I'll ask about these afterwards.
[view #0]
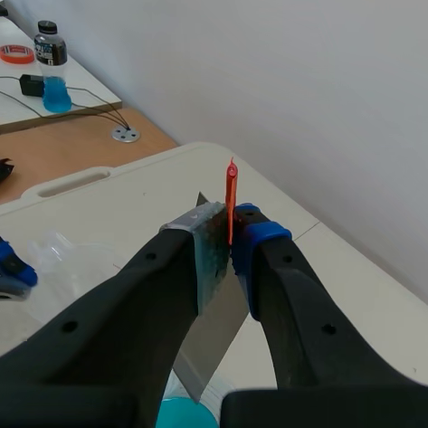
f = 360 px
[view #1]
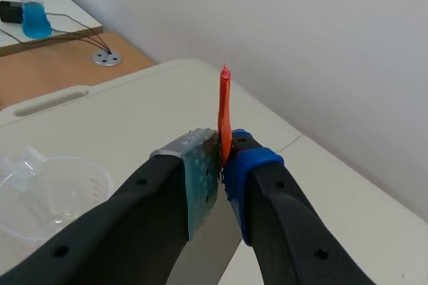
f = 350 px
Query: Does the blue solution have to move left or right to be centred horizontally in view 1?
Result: right
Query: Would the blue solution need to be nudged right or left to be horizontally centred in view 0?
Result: right
